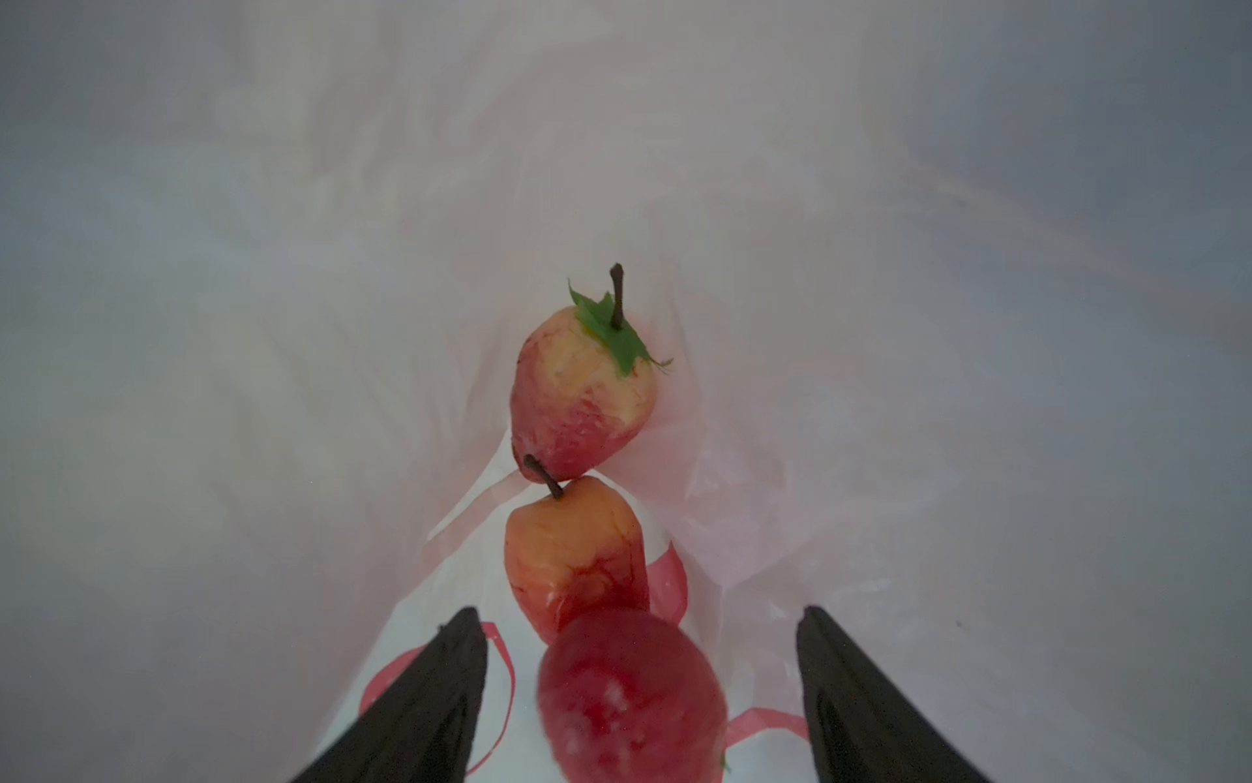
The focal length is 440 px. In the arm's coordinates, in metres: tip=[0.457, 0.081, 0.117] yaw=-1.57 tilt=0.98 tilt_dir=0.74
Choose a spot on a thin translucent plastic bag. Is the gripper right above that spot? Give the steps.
Thin translucent plastic bag: pixel (919, 210)
Where the gripper would land: (824, 561)
Offset right in the image: about 0.044 m
Offset up in the image: about 0.116 m
Image right, in the arm's axes = (cos(yaw), sin(yaw)) = (cos(-1.57), sin(-1.57)) = (0.001, -1.000)
Image up, in the arm's axes = (-sin(yaw), cos(yaw)) = (1.000, 0.001)
Move = offset right * image right + offset up * image up = 0.044 * (0.001, -1.000) + 0.116 * (1.000, 0.001) = (0.116, -0.044) m
Goal = tip + move = (0.457, 0.081) + (0.116, -0.044) = (0.573, 0.037) m
Length of the move = sqrt(0.116^2 + (-0.044)^2) = 0.124 m
Lined up (within 0.02 m)? 0.124 >= 0.02, so no
